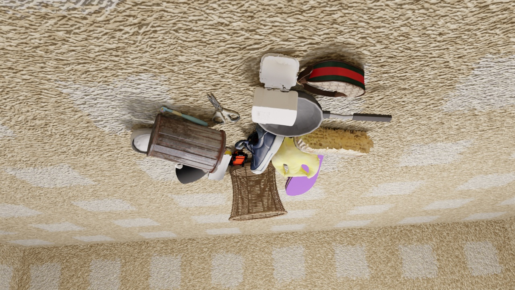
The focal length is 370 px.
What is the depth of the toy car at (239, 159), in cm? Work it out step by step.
Edges: (230, 159), (247, 159)
True size across the line of sight ~ 6.1 cm
Apparent size = 247 - 230 = 17 px
Distance = focal length * true size / apparent size = 370 * 6.1 / 17 = 132.8 cm
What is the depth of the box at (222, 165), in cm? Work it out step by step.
Edges: (230, 151), (209, 179)
True size across the line of sight ~ 13.0 cm
Apparent size = sqrt((230 - 209)**2 + (179 - 151)**2) = 35 px
Distance = focal length * true size / apparent size = 370 * 13.0 / 35 = 137.4 cm
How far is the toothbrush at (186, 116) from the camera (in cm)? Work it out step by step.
Edges: (160, 108), (207, 123)
True size across the line of sight ~ 14.1 cm
Apparent size = sqrt((207 - 160)**2 + (123 - 108)**2) = 49 px
Distance = focal length * true size / apparent size = 370 * 14.1 / 49 = 106.5 cm
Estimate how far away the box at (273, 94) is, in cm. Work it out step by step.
Edges: (278, 53), (273, 124)
True size across the line of sight ~ 16.4 cm
Apparent size = sqrt((278 - 273)**2 + (124 - 53)**2) = 71 px
Distance = focal length * true size / apparent size = 370 * 16.4 / 71 = 85.5 cm
